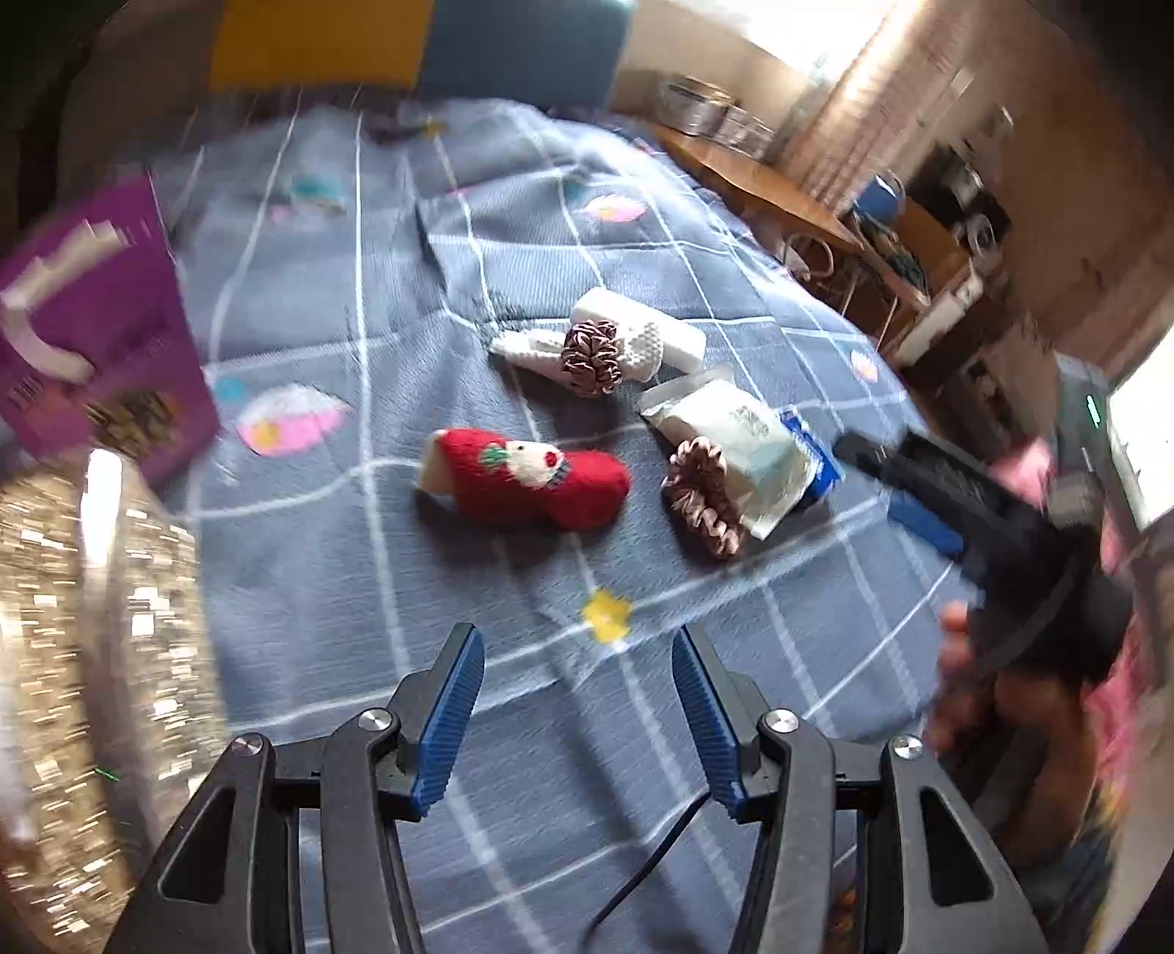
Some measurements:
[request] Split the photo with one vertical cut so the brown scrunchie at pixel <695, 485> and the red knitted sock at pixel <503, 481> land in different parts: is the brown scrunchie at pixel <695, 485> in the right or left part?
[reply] right
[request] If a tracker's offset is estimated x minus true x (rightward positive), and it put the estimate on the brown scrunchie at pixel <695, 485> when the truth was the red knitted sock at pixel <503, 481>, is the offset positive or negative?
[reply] positive
